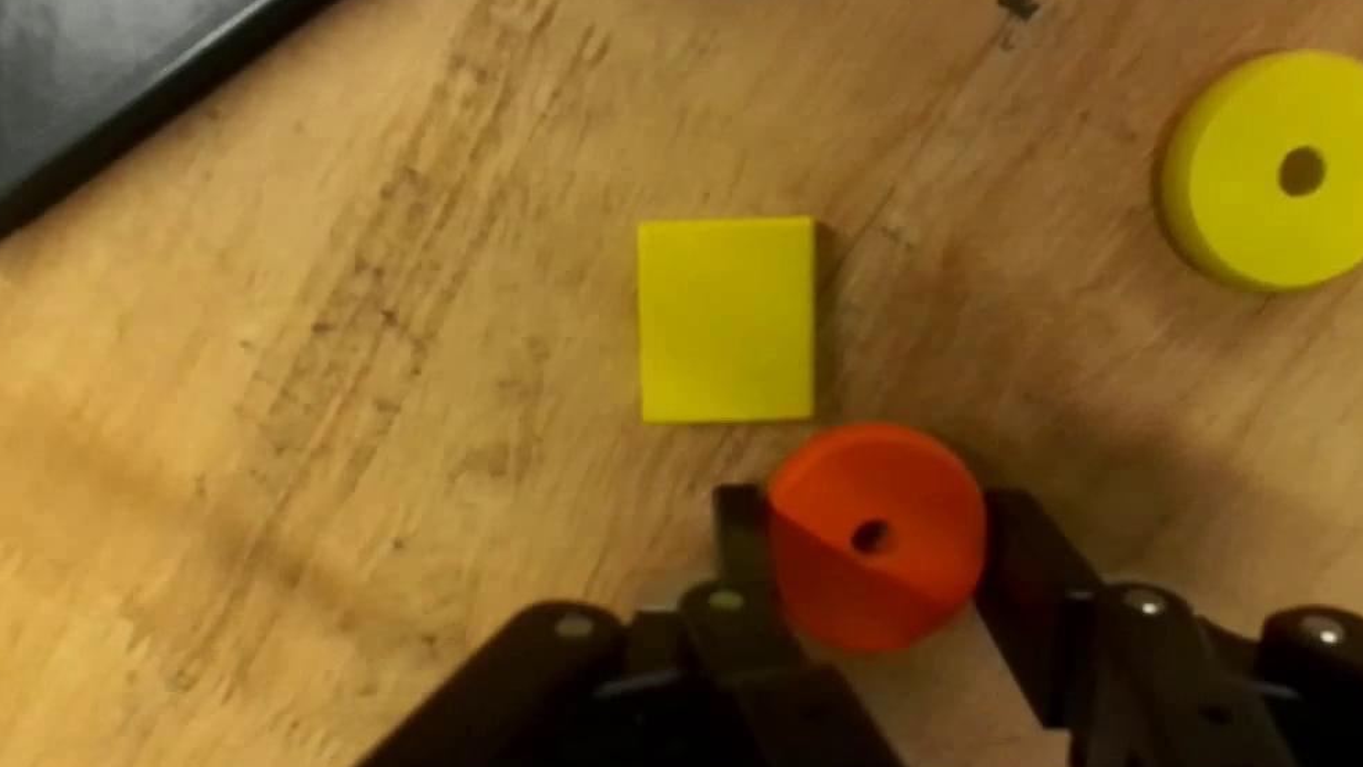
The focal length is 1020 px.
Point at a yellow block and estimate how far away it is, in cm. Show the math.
Pixel: (728, 319)
Edge pixels: (726, 219), (726, 422)
Apparent size = 422 − 219 = 203 px
True size ≈ 3.2 cm
Distance from the camera = focal length × true size / apparent size = 1020 × 3.2 / 203 = 16.1 cm
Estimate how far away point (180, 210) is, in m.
0.164
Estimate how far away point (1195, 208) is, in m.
0.159
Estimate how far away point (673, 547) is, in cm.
17.9
